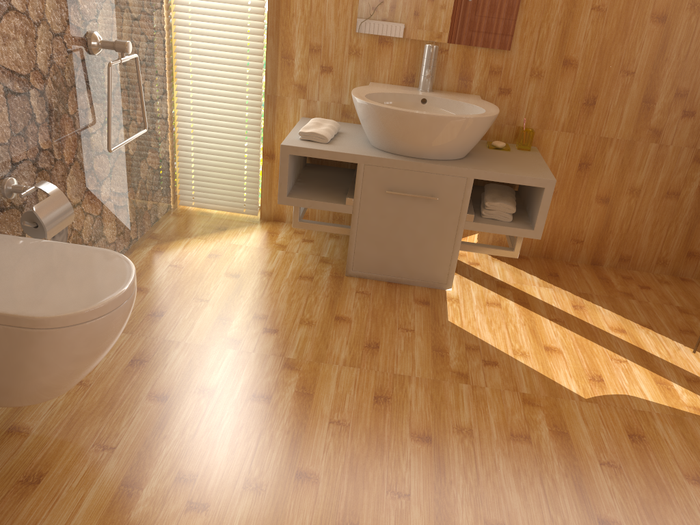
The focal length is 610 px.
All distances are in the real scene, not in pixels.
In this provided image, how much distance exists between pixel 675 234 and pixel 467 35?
143 cm

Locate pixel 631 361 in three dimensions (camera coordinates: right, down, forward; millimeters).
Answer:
(1098, 387, 2360)

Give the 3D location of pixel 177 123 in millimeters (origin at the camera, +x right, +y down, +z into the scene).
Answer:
(-875, -705, 3072)

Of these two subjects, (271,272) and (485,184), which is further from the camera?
(485,184)

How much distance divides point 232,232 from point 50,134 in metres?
1.16

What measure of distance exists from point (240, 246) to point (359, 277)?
607 millimetres

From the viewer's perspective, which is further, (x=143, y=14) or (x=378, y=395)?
(x=143, y=14)

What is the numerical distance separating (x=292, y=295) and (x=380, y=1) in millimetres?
1353

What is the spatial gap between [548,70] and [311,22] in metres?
1.10

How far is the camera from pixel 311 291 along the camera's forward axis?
2596mm

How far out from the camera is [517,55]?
2.72m

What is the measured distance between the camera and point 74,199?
7.13 ft

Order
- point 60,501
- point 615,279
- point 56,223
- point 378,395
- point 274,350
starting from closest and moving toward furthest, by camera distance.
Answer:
point 60,501 < point 56,223 < point 378,395 < point 274,350 < point 615,279

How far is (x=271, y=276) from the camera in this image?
2.68 metres

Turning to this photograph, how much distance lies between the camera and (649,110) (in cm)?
276

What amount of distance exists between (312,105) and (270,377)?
1.44 metres

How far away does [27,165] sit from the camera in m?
1.87

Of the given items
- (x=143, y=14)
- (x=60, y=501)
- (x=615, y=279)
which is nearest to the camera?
(x=60, y=501)

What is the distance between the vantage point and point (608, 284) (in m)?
2.95

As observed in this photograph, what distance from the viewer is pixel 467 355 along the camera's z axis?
7.50 ft

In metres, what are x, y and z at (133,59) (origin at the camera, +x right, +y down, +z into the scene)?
(-0.89, -0.83, 2.49)

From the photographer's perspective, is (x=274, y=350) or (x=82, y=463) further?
(x=274, y=350)

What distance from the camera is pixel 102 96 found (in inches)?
89.4
